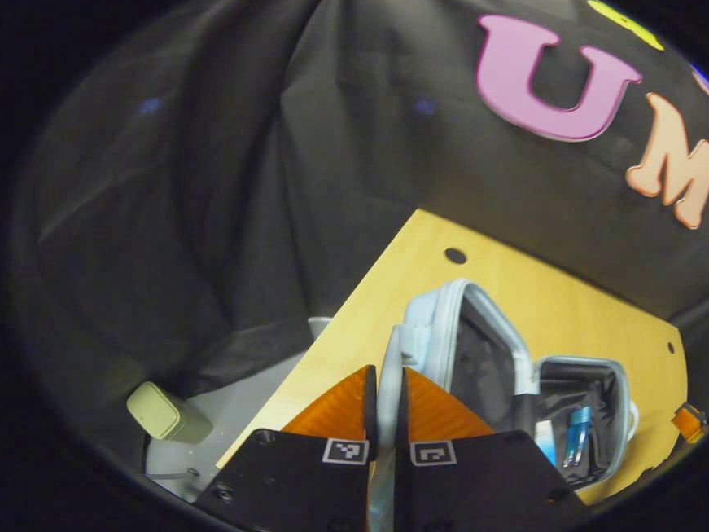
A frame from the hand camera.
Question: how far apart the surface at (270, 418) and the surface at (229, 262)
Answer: 0.518 metres

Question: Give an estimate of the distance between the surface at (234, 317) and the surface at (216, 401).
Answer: 0.470 metres

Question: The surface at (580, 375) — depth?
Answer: 0.279 metres

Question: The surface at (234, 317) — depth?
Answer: 0.776 metres

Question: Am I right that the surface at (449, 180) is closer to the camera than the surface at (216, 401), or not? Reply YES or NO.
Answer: YES

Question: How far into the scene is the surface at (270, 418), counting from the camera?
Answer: 0.271 metres

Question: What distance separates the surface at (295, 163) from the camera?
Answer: 0.654 metres

